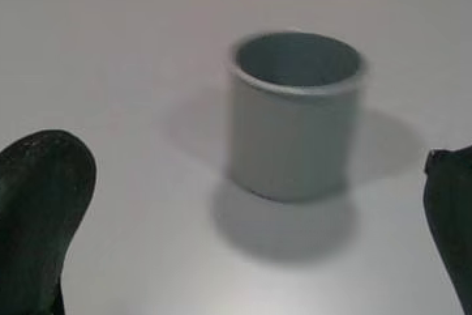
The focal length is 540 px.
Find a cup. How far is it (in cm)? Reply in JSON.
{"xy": [295, 115], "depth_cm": 27.8}
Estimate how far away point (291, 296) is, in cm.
26.0
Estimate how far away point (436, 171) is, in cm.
9.8
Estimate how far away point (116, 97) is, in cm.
41.7
